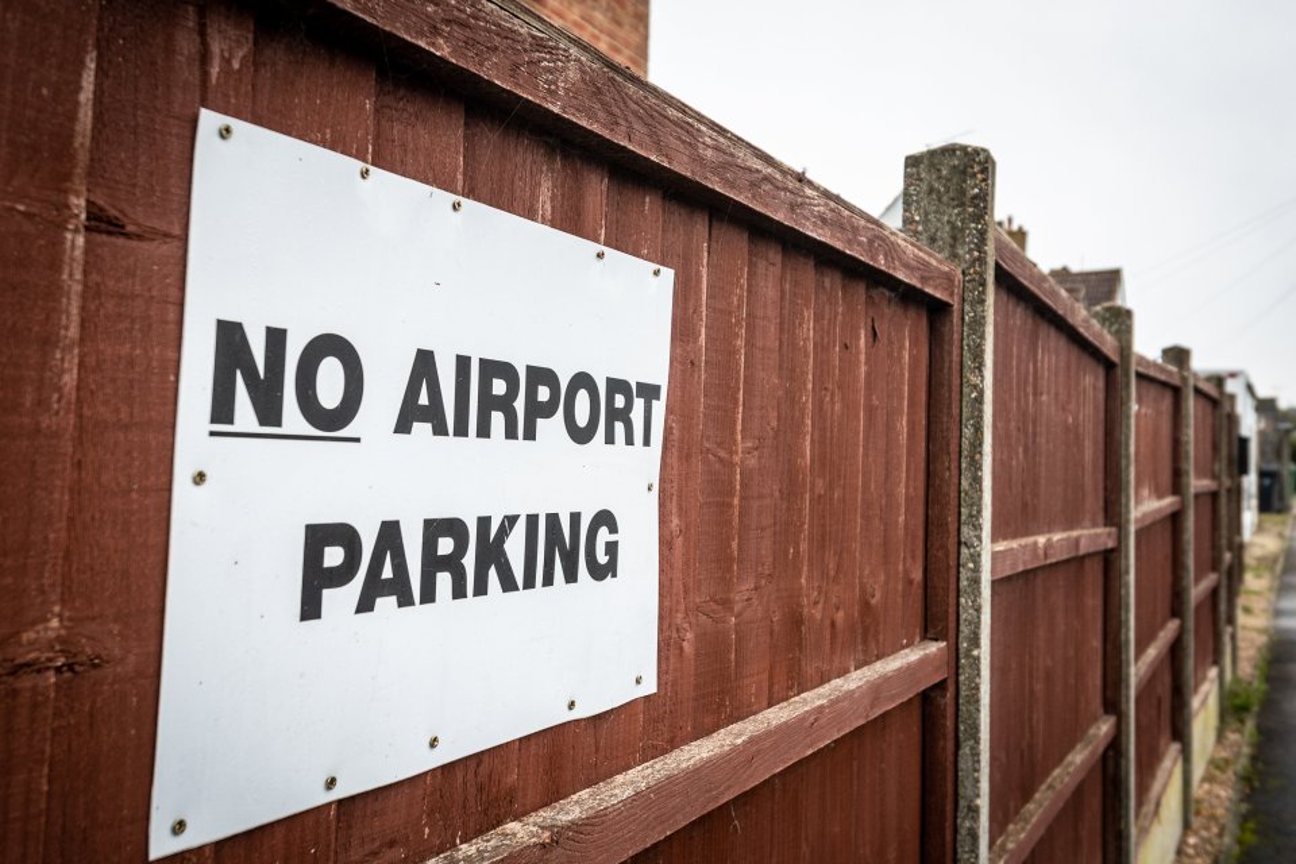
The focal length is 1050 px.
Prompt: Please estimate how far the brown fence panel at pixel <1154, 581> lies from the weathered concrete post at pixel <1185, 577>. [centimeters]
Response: 52.6

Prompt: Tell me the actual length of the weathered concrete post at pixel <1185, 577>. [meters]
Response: 2.033

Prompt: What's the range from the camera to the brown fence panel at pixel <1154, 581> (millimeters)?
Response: 4076

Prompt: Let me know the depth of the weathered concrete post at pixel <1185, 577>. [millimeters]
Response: 4483

